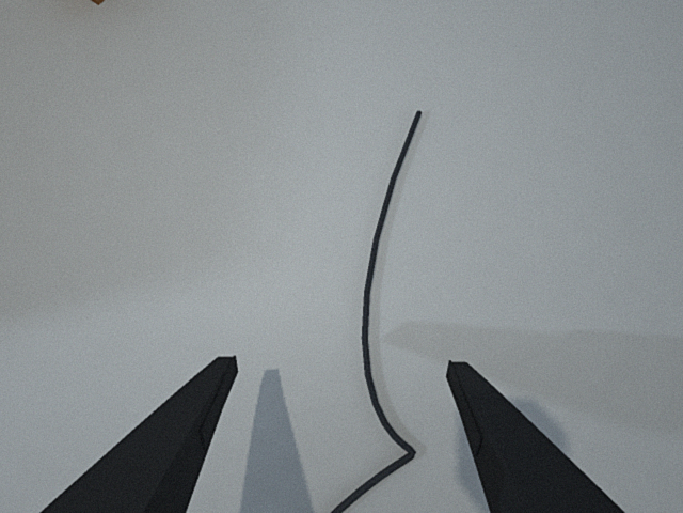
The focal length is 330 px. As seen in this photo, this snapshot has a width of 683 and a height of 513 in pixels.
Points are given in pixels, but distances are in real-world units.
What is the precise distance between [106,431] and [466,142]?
272mm

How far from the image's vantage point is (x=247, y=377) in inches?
7.15

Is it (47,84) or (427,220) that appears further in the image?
(47,84)

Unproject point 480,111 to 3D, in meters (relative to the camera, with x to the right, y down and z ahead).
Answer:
(0.092, -0.096, 0.216)

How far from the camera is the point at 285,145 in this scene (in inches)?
8.60

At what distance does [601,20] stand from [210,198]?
0.974ft

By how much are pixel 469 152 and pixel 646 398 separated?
0.163 m

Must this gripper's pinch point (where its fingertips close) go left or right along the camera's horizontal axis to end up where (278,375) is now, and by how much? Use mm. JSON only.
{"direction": "left", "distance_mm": 35}

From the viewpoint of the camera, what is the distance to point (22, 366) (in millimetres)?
191

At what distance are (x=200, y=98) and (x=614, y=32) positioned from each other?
0.293 m

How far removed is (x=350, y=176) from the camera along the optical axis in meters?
0.210

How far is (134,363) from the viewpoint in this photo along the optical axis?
0.187m

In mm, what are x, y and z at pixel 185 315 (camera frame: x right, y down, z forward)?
(-93, 35, 193)

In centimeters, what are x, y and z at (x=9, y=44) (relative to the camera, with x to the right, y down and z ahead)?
(-26.4, -16.8, 25.8)

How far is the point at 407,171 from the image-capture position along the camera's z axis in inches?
8.19

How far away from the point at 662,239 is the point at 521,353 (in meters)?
0.107

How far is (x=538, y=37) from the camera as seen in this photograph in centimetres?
22.8

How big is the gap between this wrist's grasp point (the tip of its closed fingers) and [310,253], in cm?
7.5

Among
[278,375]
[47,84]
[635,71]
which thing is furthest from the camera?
[47,84]

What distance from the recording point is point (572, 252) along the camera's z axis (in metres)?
0.188

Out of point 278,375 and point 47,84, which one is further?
point 47,84

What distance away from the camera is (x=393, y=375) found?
0.177 m

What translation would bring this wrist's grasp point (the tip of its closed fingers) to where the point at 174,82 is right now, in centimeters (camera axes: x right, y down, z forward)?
(-12.2, -17.6, 9.1)

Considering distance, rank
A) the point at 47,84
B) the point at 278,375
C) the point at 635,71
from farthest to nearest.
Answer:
the point at 47,84
the point at 635,71
the point at 278,375

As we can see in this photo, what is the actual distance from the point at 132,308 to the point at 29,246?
8.7 cm

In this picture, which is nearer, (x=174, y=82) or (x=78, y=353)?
(x=78, y=353)
